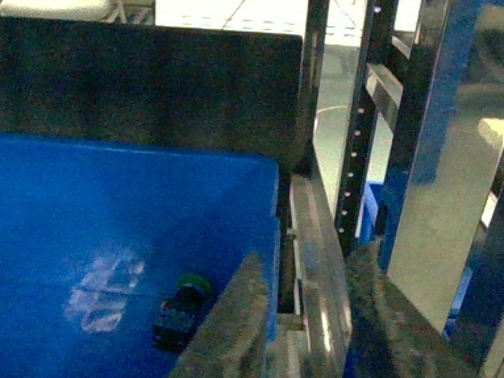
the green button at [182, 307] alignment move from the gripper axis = left 89 millimeters, down 317 millimeters
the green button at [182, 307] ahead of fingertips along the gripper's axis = 283 millimeters
